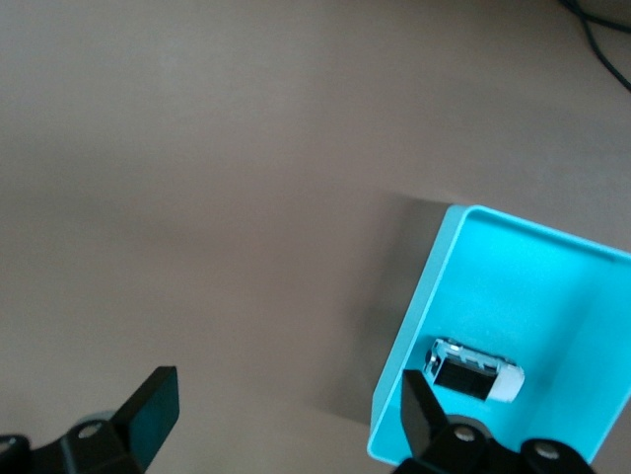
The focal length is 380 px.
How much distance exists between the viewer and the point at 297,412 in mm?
547

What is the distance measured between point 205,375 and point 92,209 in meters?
0.278

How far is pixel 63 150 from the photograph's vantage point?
49.5 centimetres

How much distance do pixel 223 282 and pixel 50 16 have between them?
38.5 centimetres

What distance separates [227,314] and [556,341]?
16.97 inches

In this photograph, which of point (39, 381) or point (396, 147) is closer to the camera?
point (396, 147)

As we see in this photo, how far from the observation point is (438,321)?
491 mm

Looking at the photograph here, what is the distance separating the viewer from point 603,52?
409 mm

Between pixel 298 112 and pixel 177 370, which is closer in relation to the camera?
pixel 298 112

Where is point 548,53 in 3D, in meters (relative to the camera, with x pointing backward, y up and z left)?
(-0.416, 0.203, -0.254)

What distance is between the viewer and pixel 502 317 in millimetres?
482

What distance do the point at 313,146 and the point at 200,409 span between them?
0.411m

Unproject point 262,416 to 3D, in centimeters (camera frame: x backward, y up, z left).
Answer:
(-55.3, -25.8, 8.0)

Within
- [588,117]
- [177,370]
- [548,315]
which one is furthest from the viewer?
[177,370]

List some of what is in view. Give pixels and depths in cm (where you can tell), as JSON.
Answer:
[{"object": "jeep", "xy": [473, 370], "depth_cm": 46.4}, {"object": "bin", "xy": [426, 286]}]

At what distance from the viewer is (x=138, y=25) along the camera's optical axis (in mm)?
450

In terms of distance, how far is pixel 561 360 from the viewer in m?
0.484

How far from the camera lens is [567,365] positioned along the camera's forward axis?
0.475m
